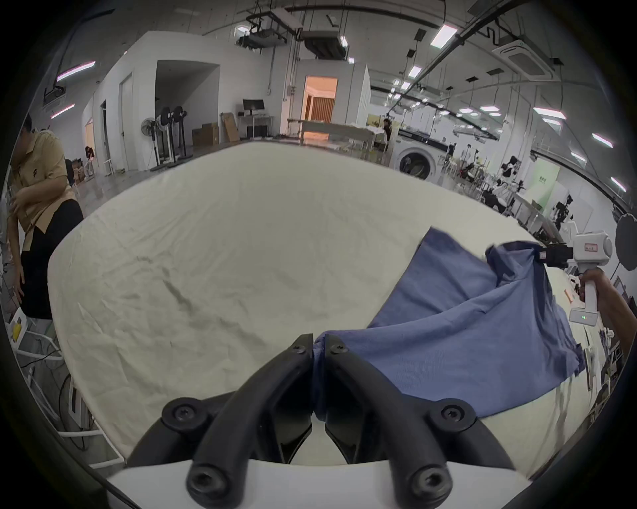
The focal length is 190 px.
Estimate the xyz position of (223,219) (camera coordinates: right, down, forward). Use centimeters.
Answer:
(-17.2, -6.4, 30.4)

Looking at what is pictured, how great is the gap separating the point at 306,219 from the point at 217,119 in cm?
541.9

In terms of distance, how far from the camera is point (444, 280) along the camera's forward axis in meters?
0.257

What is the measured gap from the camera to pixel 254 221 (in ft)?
1.022

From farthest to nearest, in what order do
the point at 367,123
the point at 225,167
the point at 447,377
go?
the point at 367,123, the point at 225,167, the point at 447,377

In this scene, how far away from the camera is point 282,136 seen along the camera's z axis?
5.113 m

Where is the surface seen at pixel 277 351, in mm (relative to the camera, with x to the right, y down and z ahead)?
(-40, 92, 162)

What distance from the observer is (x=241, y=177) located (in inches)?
18.31

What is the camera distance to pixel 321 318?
7.73 inches

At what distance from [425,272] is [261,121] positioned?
21.132 ft

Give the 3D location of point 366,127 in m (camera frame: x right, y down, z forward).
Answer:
(0.453, -1.231, 1.503)

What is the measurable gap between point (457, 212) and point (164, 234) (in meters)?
0.823

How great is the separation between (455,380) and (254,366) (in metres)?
0.202

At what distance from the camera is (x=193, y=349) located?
14.2 centimetres

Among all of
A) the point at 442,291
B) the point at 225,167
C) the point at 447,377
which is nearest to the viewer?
the point at 447,377

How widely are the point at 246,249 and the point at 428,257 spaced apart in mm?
298

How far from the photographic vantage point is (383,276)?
0.258 m

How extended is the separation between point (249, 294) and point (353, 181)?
490 millimetres

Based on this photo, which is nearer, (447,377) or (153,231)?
(447,377)

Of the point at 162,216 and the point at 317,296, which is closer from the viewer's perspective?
the point at 317,296

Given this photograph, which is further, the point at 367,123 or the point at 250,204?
the point at 367,123

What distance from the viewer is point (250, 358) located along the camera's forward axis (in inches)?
5.95

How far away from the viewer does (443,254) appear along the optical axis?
302 millimetres
